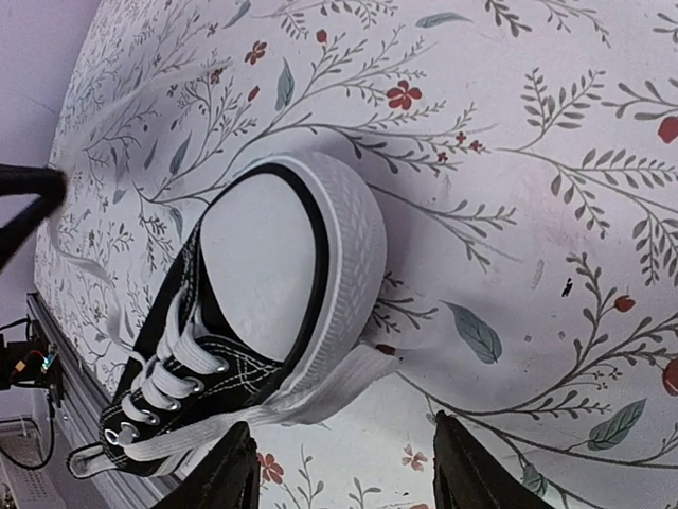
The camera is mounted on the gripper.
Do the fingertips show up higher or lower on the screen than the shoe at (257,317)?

Lower

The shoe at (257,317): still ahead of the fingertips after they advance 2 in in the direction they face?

No

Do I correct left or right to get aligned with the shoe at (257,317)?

Left

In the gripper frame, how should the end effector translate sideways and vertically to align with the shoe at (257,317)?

Left by 1.1 in, then up by 0.9 in

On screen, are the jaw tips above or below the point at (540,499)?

Above

